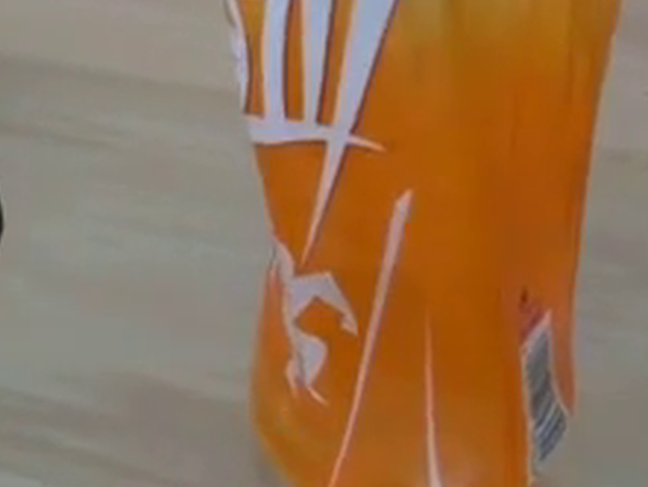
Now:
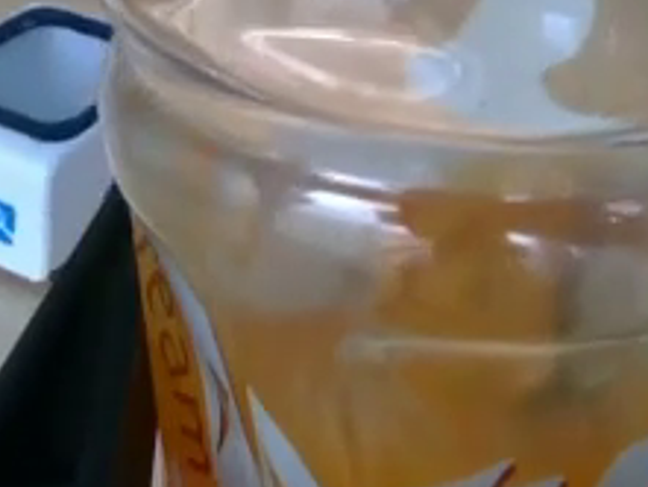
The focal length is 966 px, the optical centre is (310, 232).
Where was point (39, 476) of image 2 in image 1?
on the gripper
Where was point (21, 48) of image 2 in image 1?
out of view
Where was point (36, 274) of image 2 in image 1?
out of view
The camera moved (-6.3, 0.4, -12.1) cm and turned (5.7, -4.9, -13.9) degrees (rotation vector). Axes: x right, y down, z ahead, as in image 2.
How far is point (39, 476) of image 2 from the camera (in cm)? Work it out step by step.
Match in image 1: it moves with the camera, so can't triangulate
Depth: about 8.2 cm
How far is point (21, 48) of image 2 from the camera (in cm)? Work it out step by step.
Match in image 1: out of view, so can't triangulate
Depth: about 42.2 cm
